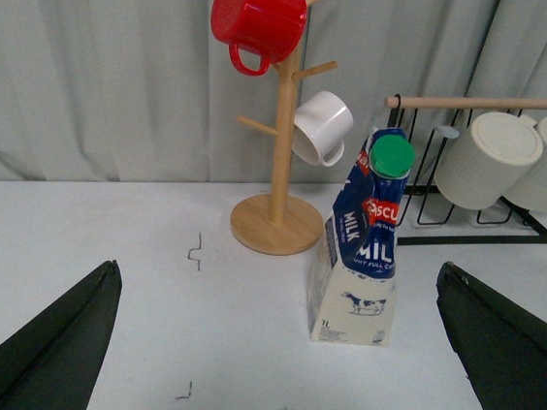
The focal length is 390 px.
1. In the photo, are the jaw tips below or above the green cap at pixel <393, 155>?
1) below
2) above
1
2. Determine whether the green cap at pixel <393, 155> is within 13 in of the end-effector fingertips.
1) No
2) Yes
2
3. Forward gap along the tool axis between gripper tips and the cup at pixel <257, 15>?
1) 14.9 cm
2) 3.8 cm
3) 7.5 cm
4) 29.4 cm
4
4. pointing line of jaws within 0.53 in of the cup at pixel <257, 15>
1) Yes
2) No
2
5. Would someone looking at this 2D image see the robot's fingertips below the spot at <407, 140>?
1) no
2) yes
2
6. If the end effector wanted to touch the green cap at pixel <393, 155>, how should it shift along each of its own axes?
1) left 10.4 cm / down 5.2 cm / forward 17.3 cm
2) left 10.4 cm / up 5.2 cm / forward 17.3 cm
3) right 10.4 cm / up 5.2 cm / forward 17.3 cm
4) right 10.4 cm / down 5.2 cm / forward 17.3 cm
4
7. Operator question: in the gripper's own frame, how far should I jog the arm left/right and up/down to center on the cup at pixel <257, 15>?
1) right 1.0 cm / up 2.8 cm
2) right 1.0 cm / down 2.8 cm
1
